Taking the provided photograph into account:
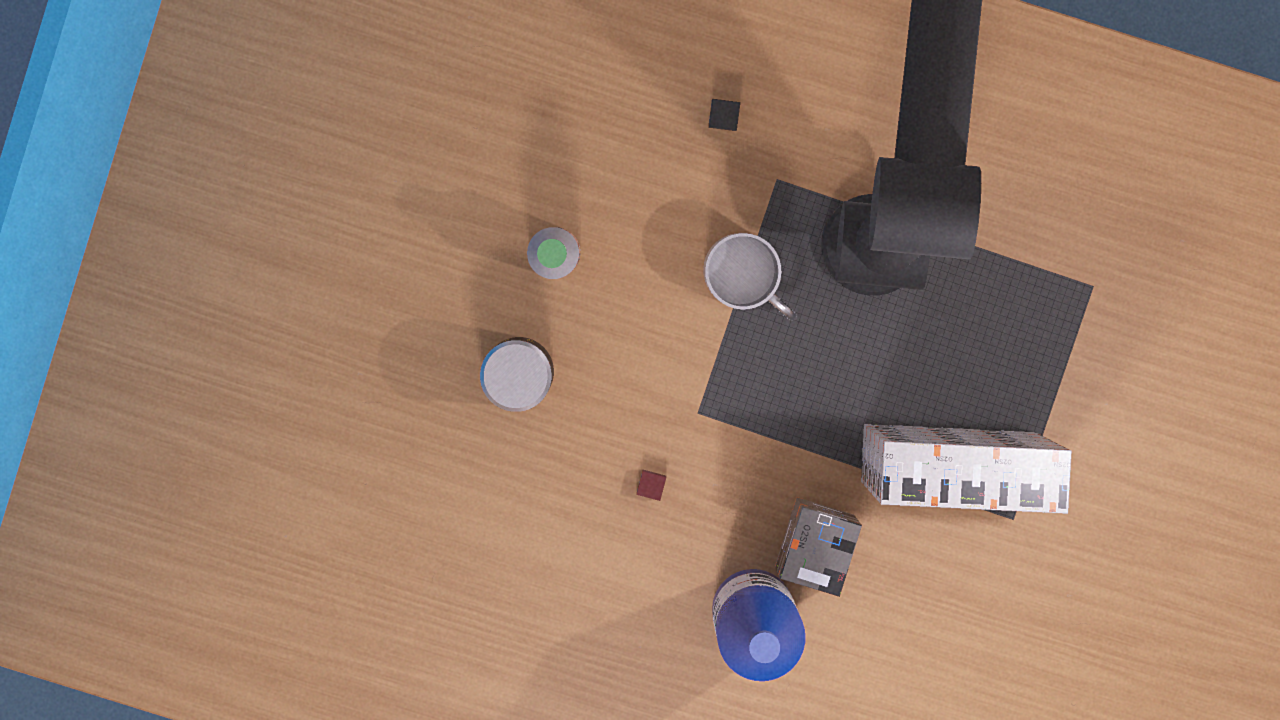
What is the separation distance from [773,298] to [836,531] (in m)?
0.25

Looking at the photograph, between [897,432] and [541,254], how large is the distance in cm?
41.0

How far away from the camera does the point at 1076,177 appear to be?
342.3 centimetres

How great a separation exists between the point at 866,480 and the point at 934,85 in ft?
2.10

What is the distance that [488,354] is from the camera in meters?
3.32

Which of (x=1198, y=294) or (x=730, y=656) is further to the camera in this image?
(x=1198, y=294)

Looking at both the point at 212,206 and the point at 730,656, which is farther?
the point at 212,206

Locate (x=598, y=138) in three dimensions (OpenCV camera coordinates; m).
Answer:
(-0.044, -0.236, 3.420)

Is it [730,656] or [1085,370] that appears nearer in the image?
[730,656]

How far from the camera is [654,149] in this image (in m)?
3.42

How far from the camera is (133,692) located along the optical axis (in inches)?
135.58

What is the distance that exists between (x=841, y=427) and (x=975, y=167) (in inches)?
25.97

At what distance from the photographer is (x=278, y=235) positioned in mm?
3424

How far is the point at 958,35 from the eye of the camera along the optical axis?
285.1cm

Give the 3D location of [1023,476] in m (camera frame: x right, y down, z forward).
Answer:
(0.376, 0.114, 3.153)

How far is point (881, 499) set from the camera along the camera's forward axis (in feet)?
10.35

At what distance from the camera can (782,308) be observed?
3.34 m
